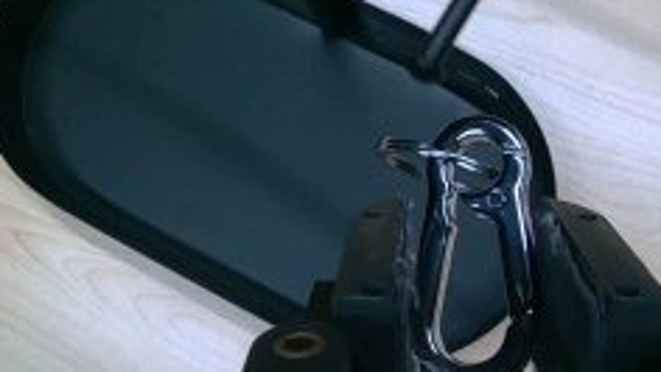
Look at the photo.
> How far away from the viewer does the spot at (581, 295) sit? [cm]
I'd say 7.8 cm.
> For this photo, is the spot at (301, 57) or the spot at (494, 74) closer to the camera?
Should be the spot at (494, 74).
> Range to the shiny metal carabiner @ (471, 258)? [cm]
Approximately 29.5 cm.
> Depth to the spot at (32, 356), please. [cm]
33.4 cm from the camera.
